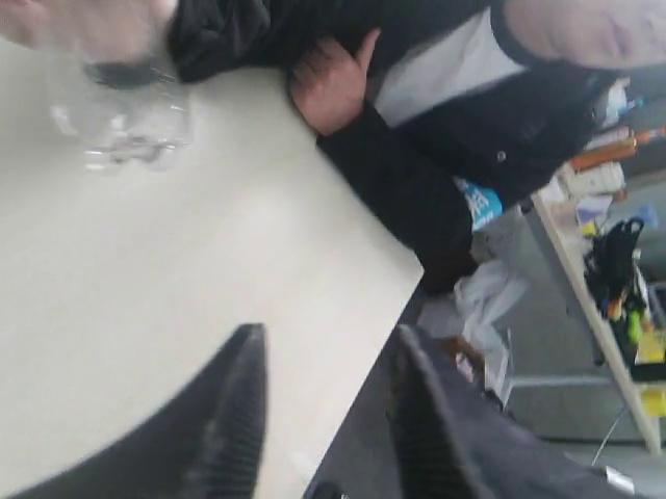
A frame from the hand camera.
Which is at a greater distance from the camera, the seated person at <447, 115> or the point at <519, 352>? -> point at <519, 352>
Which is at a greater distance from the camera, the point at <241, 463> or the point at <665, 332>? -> point at <665, 332>
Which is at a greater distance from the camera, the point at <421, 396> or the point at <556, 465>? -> point at <421, 396>
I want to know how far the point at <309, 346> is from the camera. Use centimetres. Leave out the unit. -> 55.6
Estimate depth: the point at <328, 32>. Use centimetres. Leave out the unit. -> 57.7
